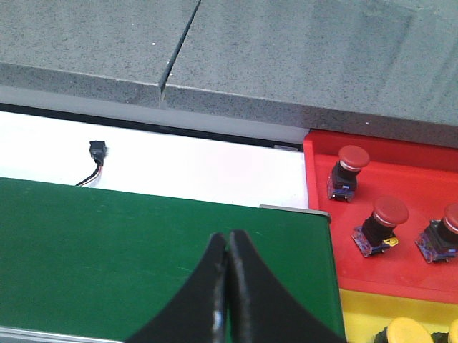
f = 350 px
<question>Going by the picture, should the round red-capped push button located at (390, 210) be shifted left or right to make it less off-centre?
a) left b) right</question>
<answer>a)</answer>
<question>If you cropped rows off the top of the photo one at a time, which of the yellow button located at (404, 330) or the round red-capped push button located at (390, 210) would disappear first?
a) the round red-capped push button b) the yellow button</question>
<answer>a)</answer>
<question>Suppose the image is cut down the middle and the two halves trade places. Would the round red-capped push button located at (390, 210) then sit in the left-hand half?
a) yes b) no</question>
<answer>a)</answer>
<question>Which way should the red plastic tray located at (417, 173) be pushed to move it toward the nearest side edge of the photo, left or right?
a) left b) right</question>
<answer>b)</answer>
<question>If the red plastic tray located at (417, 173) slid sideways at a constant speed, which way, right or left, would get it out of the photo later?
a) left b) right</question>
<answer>a)</answer>
